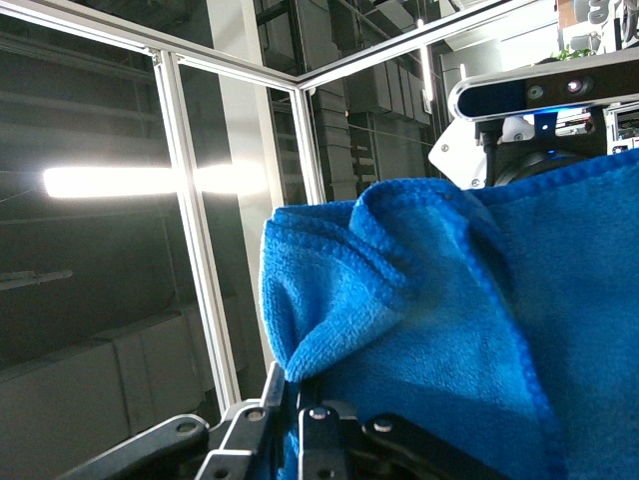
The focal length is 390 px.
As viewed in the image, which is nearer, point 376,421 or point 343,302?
point 376,421

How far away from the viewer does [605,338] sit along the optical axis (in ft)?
0.44

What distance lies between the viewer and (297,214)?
0.15 m

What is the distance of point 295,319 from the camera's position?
14.3 cm

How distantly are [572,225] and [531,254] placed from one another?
1.8 centimetres

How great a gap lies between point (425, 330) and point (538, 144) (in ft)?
0.46

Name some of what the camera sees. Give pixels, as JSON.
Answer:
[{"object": "long ceiling light", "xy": [129, 180]}]

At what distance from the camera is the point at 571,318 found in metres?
0.14

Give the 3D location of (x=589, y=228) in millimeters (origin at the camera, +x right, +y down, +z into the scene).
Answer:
(98, -5, 140)

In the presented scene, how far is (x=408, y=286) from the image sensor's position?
13.4 cm

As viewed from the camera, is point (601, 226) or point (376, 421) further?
point (601, 226)

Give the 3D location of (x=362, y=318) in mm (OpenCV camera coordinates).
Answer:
(14, 26, 132)

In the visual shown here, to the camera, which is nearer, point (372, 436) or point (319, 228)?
point (372, 436)

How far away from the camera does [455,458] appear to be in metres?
0.09

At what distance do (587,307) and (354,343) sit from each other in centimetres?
8.4

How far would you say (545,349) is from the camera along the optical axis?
5.37 inches

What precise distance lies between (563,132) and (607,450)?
0.16m

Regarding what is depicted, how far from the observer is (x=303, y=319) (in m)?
0.14
